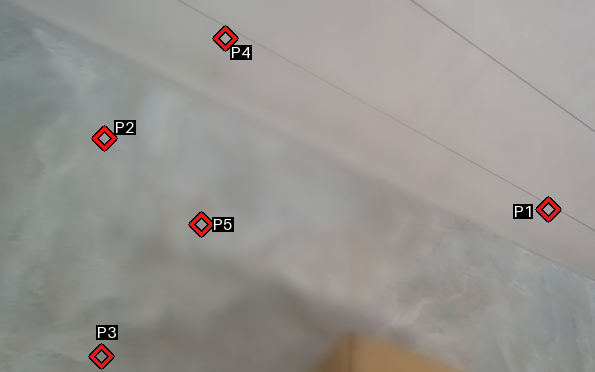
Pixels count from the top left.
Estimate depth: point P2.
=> 18.4 inches
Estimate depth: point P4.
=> 22.0 inches
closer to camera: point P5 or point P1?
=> point P5
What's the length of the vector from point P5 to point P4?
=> 8.3 inches
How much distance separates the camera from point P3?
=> 13.5 inches
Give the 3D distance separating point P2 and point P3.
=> 7.8 inches
